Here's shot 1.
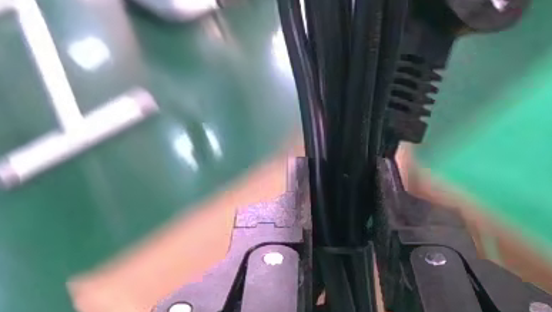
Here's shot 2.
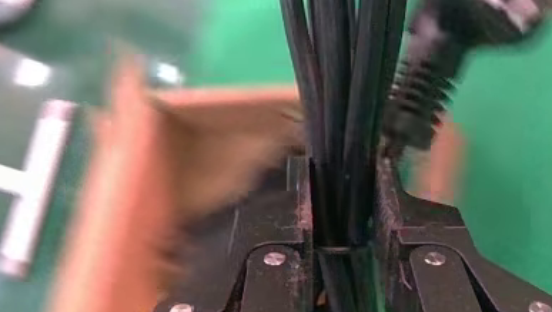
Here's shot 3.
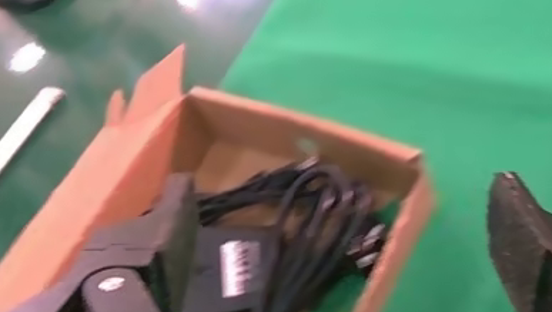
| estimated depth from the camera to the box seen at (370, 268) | 360 millimeters |
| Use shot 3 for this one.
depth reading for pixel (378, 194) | 383 millimeters |
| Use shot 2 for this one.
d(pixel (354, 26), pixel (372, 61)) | 11 millimeters |
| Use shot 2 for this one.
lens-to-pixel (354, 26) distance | 148 millimeters |
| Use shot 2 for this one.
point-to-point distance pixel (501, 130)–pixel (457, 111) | 28 millimeters |
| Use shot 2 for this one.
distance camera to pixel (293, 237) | 128 millimeters |
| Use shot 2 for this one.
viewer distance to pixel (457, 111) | 335 millimeters |
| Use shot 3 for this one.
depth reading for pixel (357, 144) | 366 millimeters |
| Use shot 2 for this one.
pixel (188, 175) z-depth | 405 millimeters |
